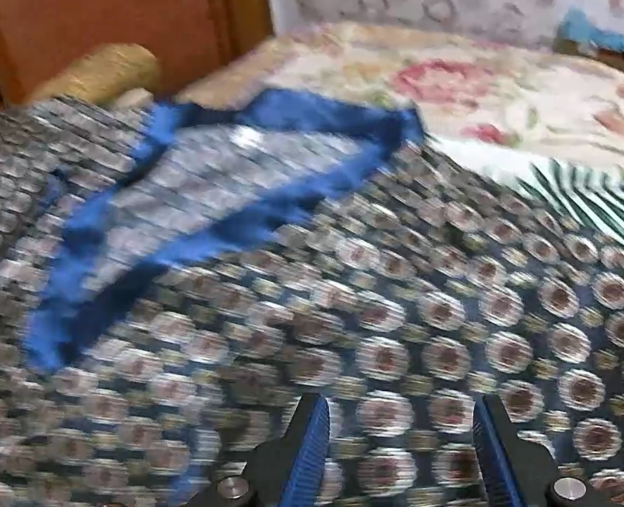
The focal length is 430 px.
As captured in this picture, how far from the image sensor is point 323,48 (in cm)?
109.5

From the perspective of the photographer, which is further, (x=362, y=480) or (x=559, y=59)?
(x=559, y=59)

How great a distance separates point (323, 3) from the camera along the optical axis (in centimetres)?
187.2

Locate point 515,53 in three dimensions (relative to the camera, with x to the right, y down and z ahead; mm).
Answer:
(524, -568, 1016)

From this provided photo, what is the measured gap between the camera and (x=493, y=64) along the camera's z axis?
953mm

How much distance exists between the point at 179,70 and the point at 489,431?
115.2cm

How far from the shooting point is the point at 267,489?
0.241 ft

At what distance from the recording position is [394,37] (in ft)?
3.721

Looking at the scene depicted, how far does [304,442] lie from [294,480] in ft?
0.041

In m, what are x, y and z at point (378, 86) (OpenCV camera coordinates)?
(0.129, -0.361, 0.886)

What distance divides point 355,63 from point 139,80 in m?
0.715

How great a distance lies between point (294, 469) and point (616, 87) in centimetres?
117.6

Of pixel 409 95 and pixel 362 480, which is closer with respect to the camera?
pixel 362 480

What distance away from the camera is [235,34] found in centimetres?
116.5

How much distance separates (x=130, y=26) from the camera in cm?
85.3

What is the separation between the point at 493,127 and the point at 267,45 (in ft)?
2.389

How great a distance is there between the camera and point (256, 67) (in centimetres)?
99.4

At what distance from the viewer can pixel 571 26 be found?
1330 mm

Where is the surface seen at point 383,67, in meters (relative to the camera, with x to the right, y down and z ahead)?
(0.151, -0.445, 0.966)
